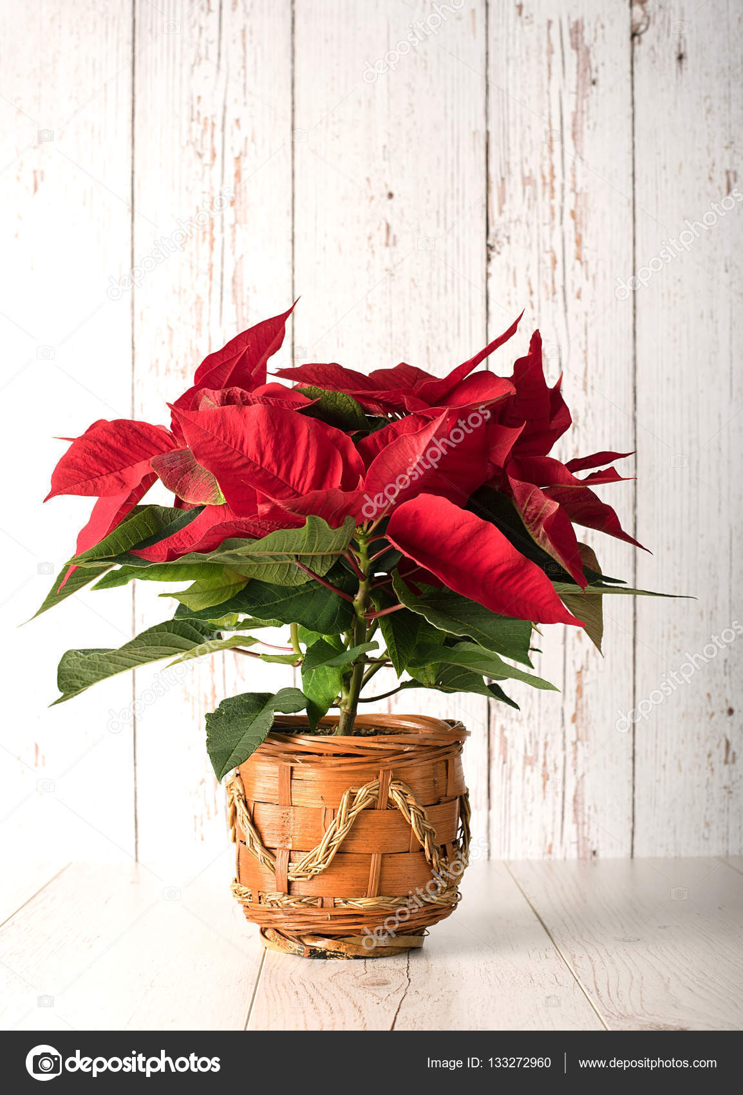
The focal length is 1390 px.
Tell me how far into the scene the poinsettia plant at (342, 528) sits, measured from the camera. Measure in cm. About 77.0 centimetres
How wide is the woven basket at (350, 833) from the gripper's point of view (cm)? About 15.6 centimetres
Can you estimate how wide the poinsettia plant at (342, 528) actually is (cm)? About 31.4 centimetres
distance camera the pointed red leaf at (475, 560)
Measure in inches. About 29.9 inches
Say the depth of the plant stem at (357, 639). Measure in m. About 0.855 metres
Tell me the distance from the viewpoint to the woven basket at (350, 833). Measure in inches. About 33.6 inches
